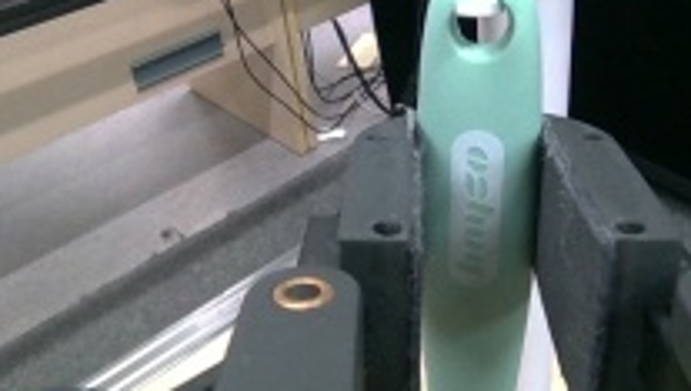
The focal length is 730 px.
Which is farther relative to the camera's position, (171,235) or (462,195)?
(171,235)

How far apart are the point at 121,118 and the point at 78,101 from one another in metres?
0.711

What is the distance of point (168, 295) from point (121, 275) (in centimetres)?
13.9

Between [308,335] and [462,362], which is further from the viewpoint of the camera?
[462,362]

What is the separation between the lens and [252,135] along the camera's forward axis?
204.7 cm

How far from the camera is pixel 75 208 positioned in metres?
1.862

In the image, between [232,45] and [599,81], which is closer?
[599,81]

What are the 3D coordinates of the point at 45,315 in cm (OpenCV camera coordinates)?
(-61.6, 24.5, 157.1)

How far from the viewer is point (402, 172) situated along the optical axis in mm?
89

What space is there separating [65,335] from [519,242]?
1.545 m

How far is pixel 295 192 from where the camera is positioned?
5.957 feet

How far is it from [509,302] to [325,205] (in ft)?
5.391

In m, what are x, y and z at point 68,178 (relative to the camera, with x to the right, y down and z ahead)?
(-0.726, -0.048, 1.977)

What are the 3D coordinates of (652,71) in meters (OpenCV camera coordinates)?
(0.629, -0.252, 1.422)

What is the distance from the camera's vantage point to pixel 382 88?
7.049 ft

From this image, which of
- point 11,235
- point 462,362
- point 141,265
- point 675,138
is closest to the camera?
point 462,362

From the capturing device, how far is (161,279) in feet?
5.317

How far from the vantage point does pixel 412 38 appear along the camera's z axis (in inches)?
60.52

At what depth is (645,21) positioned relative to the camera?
4.472 ft

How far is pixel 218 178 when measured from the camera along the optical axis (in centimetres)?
189.6

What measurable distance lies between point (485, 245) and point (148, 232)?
5.613 feet

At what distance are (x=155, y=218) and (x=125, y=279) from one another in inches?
8.13

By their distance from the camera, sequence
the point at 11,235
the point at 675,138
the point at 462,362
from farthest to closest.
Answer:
the point at 11,235, the point at 675,138, the point at 462,362
